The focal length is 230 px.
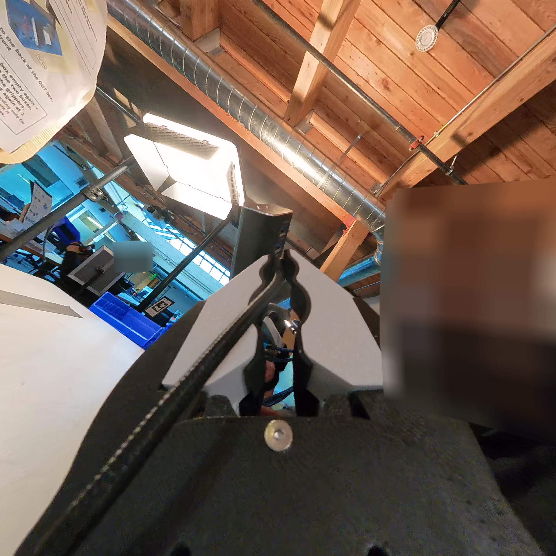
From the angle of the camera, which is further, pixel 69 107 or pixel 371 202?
pixel 371 202

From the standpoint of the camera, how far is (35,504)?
0.137 meters

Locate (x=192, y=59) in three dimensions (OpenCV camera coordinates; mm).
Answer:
(-716, -1822, 1945)

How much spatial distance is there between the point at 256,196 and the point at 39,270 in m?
2.300

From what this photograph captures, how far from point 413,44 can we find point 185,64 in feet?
5.899

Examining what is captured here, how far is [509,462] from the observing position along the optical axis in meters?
0.243

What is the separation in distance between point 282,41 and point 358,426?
3.050 meters

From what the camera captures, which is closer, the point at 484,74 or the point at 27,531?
the point at 27,531

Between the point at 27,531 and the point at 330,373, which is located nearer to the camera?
the point at 330,373

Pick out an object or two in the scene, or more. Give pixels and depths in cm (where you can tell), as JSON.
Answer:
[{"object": "blue bin", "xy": [127, 322]}, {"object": "black braided cable", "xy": [179, 391]}, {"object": "black hub", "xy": [262, 234], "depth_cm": 15.4}, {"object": "lit lamp panel", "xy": [186, 174], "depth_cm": 71.1}]

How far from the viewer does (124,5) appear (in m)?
1.926

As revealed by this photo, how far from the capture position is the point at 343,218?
2608 millimetres

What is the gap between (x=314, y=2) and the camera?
183.8 cm

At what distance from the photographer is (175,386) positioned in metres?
0.063

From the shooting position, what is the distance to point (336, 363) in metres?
0.070

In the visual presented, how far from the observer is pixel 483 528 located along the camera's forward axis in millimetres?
39

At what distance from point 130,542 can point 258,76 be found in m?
3.342

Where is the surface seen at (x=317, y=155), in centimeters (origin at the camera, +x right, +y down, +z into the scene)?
(34.3, -107.4, 203.8)
